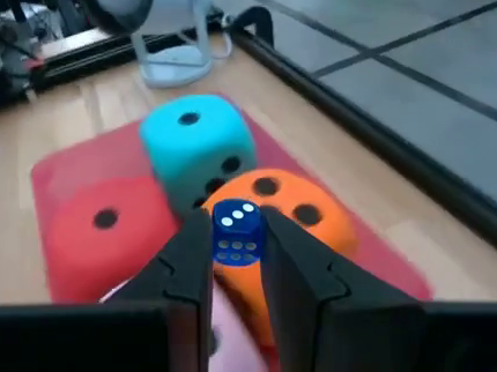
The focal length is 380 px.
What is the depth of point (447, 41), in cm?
198.4
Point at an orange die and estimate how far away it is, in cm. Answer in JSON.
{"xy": [267, 186], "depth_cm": 23.7}
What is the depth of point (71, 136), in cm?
46.3
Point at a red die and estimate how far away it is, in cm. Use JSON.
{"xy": [113, 228], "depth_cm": 23.1}
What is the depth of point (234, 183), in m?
0.245
